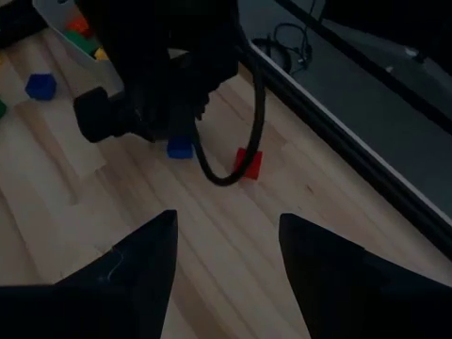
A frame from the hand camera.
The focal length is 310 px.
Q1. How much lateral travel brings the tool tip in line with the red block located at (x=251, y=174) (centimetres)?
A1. 5.1 cm to the right

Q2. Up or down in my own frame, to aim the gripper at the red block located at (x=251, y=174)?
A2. Down

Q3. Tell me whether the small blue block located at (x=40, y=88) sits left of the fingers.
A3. Yep

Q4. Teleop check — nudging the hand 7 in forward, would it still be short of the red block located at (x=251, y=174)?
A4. Yep

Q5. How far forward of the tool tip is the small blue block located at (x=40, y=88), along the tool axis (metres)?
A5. 0.367 m

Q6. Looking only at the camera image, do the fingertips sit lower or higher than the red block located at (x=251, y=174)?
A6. Lower

